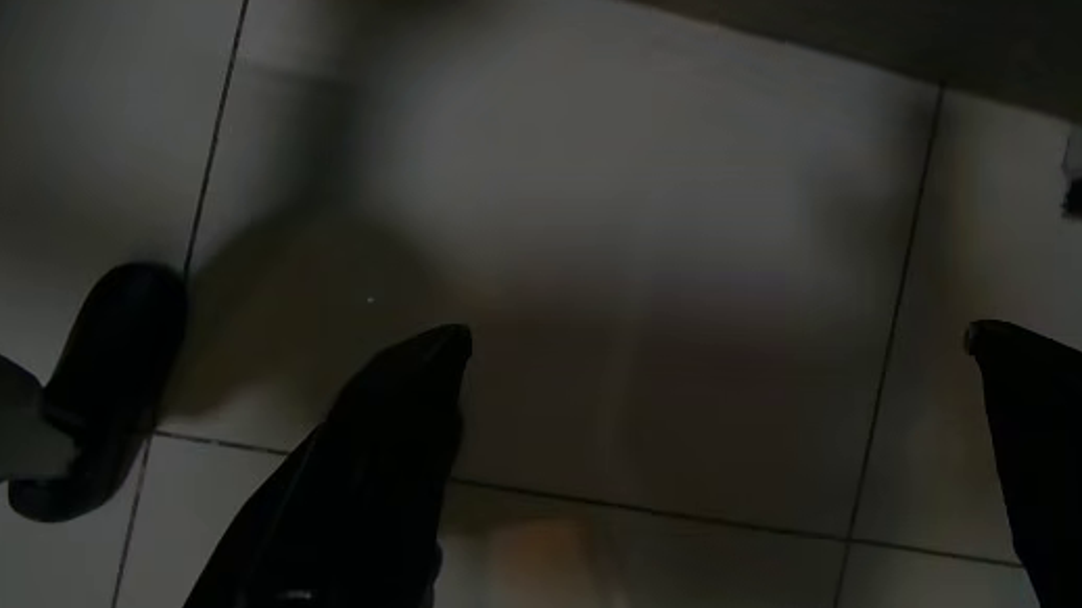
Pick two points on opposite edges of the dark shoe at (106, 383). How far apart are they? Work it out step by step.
Real size ≈ 17.9 cm
Endpoints: (57, 519), (149, 265)
Size in pixels = sqrt((149 - 57)^2 + (519 - 265)^2) = 270 px
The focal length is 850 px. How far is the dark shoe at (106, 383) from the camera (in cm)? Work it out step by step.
Depth = focal length * real size / size in pixels = 850 * 17.9 / 270 = 56.4 cm
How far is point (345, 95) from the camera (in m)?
0.628
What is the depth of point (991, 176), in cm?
73.3
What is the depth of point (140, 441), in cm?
61.2
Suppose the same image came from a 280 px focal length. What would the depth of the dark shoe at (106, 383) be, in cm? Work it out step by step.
Depth = focal length * real size / size in pixels = 280 * 17.9 / 270 = 18.6 cm
